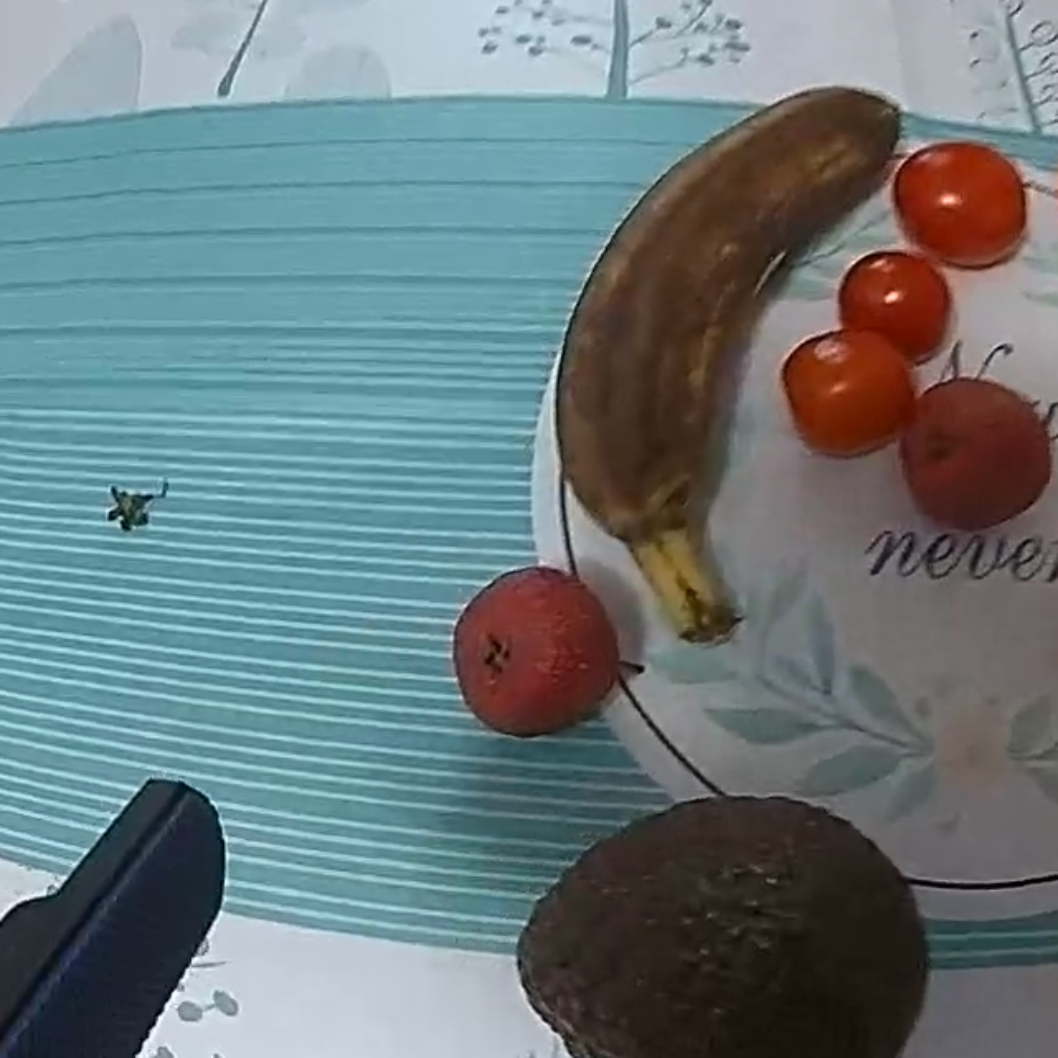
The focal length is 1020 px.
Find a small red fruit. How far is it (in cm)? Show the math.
Position in the image: (535, 652)
Edges: (494, 581), (573, 727)
Size in the image = √((573 - 494)² + (727 - 581)²) = 166 px
Real size ≈ 3.2 cm
Depth = focal length · real size / size in the image = 1020 · 3.2 / 166 = 19.7 cm
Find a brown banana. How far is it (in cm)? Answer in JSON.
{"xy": [692, 314], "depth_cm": 21.5}
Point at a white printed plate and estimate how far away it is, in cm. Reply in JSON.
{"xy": [989, 727], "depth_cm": 20.8}
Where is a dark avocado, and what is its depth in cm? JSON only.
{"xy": [725, 966], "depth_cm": 13.7}
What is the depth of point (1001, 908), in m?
0.192
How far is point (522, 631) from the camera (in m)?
0.191
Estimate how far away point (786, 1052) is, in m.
0.132
